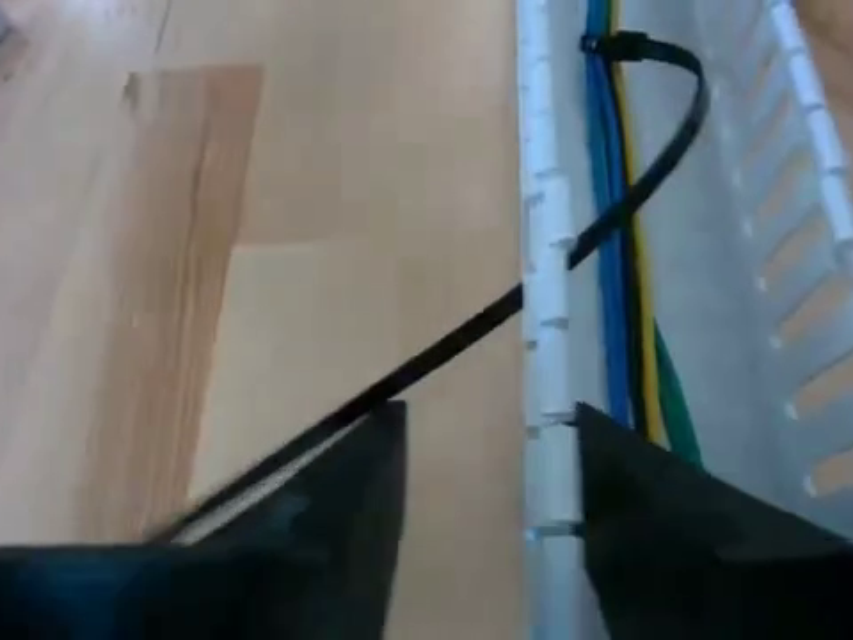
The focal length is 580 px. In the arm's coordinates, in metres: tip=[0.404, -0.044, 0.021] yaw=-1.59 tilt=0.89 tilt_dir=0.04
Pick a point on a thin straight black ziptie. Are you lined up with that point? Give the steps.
Thin straight black ziptie: at (622, 47)
Going straight down, the gripper lands at: (484, 462)
Gap right in the picture ≈ 0.047 m
Gap up in the picture ≈ 0.122 m
Picture right, in the arm's axes = (cos(yaw), sin(yaw)) = (cos(-1.59), sin(-1.59)) = (-0.019, -1.000)
Picture up, in the arm's axes = (-sin(yaw), cos(yaw)) = (1.000, -0.019)
Move = gap right × picture right + gap up × picture up = 0.047 × (-0.019, -1.000) + 0.122 × (1.000, -0.019) = (0.121, -0.049) m
Goal = tip + move = (0.404, -0.044) + (0.121, -0.049) = (0.525, -0.093) m
Length of the move = √(0.121² + (-0.049)²) = 0.131 m
Lined up (within 0.02 m)? 0.131 ≥ 0.02, so no
